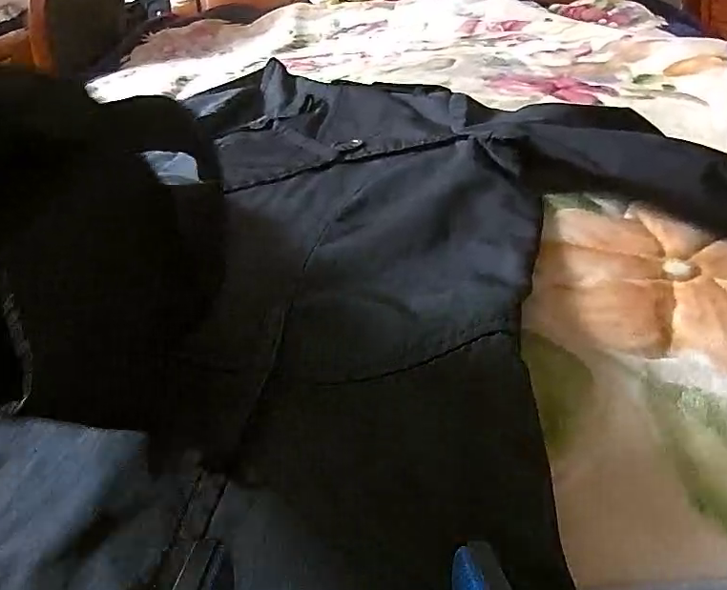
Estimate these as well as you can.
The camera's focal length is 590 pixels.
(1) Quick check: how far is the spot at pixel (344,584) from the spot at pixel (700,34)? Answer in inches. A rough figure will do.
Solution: roughly 55 inches
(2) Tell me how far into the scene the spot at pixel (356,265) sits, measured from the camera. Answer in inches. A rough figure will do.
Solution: That's 10 inches.
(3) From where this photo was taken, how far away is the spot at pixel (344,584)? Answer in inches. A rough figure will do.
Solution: The camera is 5 inches from the spot at pixel (344,584).
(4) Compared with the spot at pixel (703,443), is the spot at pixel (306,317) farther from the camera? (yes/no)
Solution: Yes.
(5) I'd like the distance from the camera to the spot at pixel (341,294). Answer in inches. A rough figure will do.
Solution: Around 9 inches.
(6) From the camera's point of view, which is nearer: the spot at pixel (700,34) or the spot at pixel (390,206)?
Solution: The spot at pixel (390,206) is the nearer one.
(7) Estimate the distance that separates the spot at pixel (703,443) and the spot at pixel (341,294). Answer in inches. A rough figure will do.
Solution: About 6 inches, straight-line.
